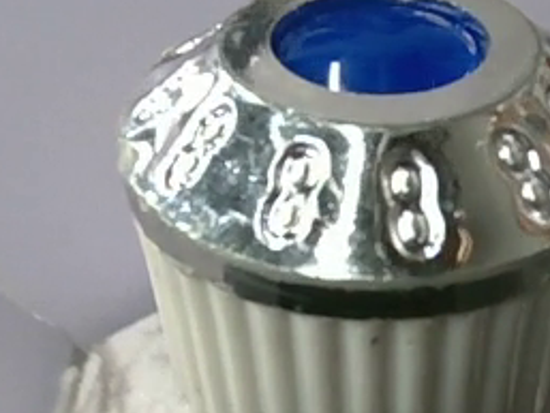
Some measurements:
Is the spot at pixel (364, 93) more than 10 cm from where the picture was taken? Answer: Nope
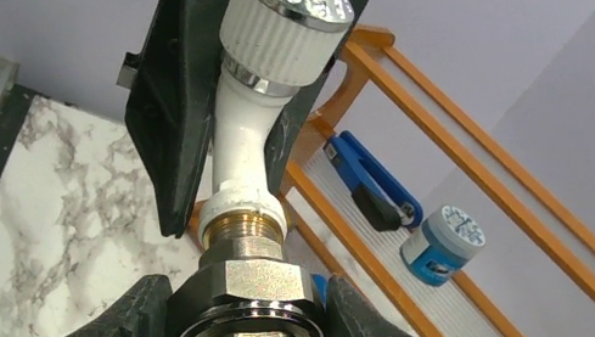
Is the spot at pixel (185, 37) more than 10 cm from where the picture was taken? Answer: Yep
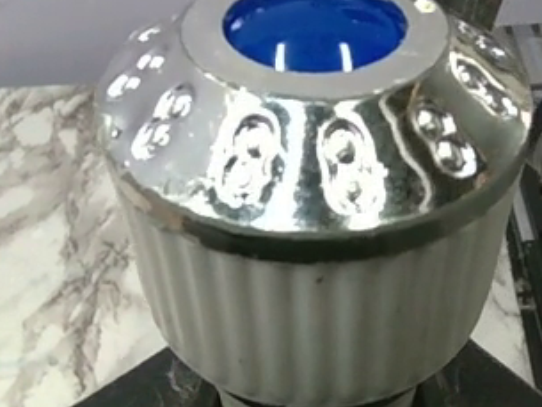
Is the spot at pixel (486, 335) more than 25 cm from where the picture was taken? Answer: Yep
